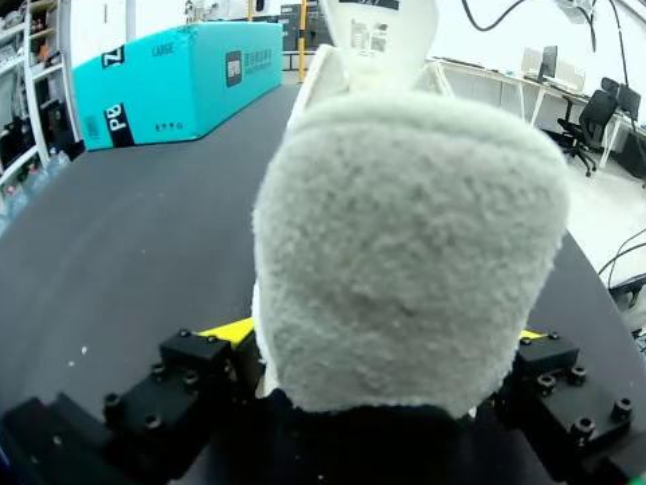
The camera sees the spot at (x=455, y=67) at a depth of 199.4cm.
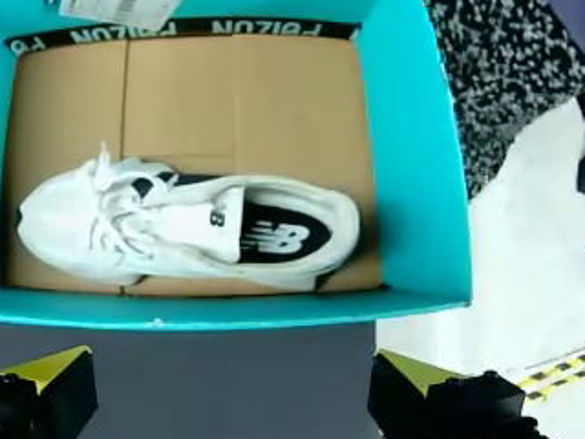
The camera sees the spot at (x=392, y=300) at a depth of 27.1cm.
